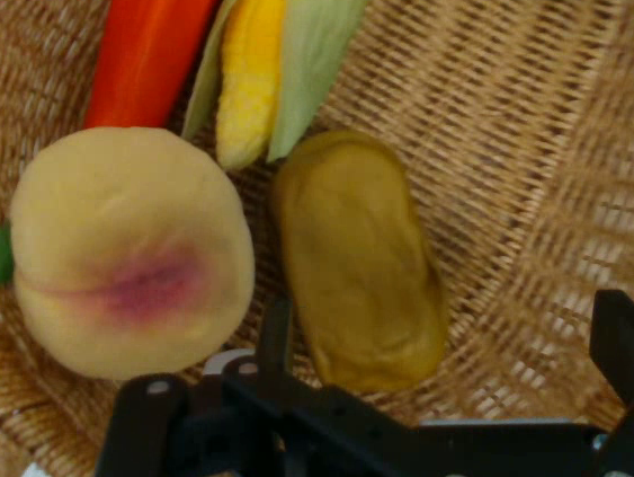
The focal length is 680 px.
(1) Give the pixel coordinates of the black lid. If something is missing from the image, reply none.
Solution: none
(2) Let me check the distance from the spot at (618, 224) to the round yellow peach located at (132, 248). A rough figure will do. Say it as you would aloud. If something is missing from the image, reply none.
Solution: twenty centimetres
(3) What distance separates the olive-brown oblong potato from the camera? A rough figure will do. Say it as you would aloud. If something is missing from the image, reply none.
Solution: twenty-four centimetres
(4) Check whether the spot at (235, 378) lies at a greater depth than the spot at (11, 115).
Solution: no
